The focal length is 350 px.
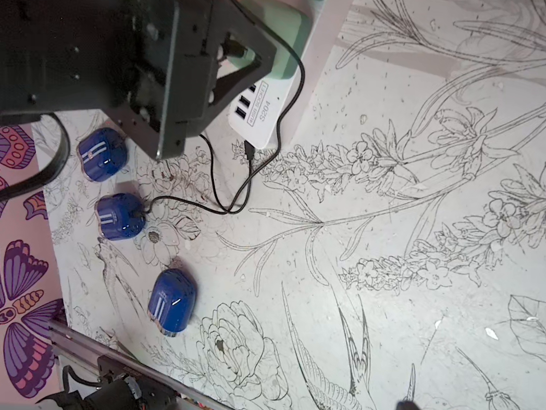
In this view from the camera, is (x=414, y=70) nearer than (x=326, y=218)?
Yes

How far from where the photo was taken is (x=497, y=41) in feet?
0.673

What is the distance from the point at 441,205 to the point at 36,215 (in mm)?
768

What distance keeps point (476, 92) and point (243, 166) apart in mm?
203

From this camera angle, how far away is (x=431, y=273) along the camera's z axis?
245 millimetres

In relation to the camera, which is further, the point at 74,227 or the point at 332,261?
the point at 74,227

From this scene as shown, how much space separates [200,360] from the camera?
0.433 meters

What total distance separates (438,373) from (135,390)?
44.2cm

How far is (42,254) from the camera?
0.735 m

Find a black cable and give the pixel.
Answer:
[187,202]

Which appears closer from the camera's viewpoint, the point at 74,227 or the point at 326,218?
the point at 326,218

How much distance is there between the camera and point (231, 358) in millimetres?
396

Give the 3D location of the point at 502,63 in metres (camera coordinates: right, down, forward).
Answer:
(0.135, -0.077, 0.205)

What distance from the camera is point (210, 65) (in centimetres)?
15.5

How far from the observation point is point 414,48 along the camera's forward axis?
234mm

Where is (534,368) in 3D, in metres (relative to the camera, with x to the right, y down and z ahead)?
(0.167, 0.097, 0.212)

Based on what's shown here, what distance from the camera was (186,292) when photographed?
1.321ft

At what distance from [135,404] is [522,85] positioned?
1.895 feet
